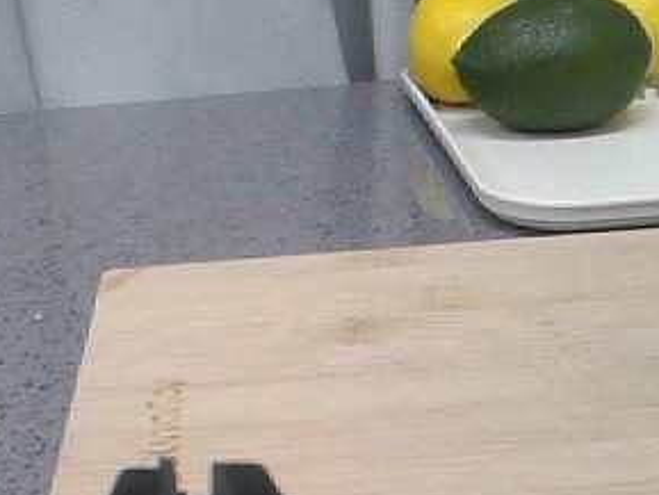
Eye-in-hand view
**Judge whether the surface at (x=261, y=395) lies more than 0.14 m away from the camera.**
yes

**Depth to the surface at (x=381, y=65), please.**
0.67 m

**How far is the surface at (x=651, y=26) from me, looking through this camera?**
0.59 m

**Give the 3D distance separating the surface at (x=78, y=420) and the surface at (x=594, y=320).**
0.15 m

